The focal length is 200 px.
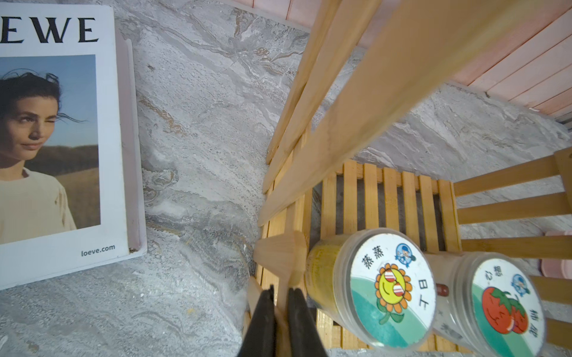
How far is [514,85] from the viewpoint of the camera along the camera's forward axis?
436 mm

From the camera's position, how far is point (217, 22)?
0.312 metres

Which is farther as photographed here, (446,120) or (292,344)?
(446,120)

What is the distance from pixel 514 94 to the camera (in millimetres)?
442

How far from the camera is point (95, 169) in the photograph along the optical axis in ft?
0.594

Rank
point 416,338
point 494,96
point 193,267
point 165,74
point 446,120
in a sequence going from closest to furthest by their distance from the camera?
1. point 416,338
2. point 193,267
3. point 165,74
4. point 446,120
5. point 494,96

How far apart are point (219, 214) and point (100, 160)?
123 millimetres

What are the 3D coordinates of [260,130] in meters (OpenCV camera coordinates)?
(-0.036, -0.063, 0.281)

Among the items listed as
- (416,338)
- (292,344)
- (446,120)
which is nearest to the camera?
(292,344)

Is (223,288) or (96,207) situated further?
(223,288)

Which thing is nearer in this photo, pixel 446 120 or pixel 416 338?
pixel 416 338

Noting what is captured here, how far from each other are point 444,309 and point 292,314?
0.186m

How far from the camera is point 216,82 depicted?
0.283 metres

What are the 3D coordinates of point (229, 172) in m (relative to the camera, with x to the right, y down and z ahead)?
(-0.072, -0.007, 0.253)

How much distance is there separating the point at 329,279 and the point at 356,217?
0.109 meters

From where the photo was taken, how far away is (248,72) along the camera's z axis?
30.1cm

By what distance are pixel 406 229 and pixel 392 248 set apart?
0.435 ft

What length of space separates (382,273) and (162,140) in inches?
10.53

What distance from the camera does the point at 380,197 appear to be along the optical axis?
0.291 metres

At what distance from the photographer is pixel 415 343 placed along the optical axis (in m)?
0.143

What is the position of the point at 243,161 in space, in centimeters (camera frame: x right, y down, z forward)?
(-5.6, -2.1, 26.2)

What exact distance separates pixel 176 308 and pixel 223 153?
0.557ft

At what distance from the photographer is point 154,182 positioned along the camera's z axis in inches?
9.03
